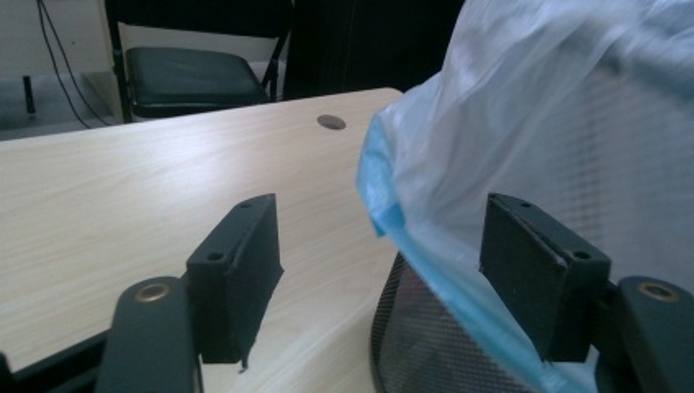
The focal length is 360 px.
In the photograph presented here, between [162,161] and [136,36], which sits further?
[136,36]

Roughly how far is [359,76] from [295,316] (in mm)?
1584

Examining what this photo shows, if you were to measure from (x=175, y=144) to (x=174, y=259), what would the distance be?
188mm

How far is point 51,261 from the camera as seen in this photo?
294 mm

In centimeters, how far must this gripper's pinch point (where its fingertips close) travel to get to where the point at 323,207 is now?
31.7

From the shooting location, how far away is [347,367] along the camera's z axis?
0.287 m

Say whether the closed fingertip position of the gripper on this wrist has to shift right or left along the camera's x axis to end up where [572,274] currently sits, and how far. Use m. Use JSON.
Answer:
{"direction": "right", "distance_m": 0.033}

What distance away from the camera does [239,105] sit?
1101 mm

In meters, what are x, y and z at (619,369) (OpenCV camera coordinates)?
(0.047, 0.030, 0.060)

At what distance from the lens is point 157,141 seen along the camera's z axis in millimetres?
450

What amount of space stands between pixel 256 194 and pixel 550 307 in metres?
0.379

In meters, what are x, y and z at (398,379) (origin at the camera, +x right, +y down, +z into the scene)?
(0.038, 0.136, 0.264)

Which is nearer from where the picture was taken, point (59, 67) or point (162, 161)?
point (162, 161)

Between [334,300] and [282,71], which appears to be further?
[282,71]

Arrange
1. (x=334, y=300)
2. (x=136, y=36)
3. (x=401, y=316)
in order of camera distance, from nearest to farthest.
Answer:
(x=401, y=316) < (x=334, y=300) < (x=136, y=36)

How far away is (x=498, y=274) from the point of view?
9.2 centimetres

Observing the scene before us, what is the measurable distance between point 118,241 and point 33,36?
128.5 centimetres

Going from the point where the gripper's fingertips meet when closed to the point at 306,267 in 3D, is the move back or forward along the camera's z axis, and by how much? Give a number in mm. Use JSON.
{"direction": "forward", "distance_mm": 240}

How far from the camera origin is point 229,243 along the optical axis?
75mm

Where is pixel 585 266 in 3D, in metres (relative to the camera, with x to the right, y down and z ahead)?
(0.044, 0.013, 0.066)

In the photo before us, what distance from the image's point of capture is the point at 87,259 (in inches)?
11.94

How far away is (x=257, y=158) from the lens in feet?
1.555

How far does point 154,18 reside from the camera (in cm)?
85.4

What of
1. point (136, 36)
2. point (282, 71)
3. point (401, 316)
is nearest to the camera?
point (401, 316)

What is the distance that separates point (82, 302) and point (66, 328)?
22 mm

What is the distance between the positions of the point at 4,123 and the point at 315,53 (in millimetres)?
1243

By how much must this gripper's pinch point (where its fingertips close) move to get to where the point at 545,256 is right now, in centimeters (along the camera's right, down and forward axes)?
(3.1, 0.5, -4.1)
